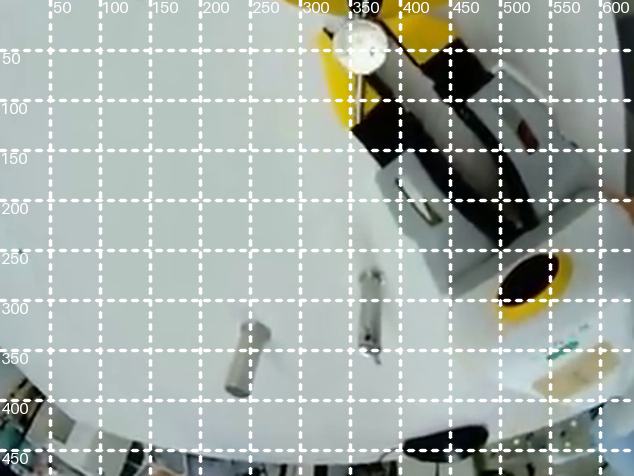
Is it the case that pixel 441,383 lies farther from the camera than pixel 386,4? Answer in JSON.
{"result": true}

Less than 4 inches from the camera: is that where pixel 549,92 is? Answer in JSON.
{"result": false}

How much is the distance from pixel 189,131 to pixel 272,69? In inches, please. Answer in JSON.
{"result_in": 2.7}

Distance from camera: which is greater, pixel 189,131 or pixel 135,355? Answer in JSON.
{"result": "pixel 135,355"}

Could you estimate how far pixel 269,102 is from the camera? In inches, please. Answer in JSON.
{"result_in": 7.4}

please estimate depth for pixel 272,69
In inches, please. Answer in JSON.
{"result_in": 7.0}

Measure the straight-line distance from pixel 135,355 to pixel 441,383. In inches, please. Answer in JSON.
{"result_in": 13.7}

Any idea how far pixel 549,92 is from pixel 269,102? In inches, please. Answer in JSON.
{"result_in": 6.3}

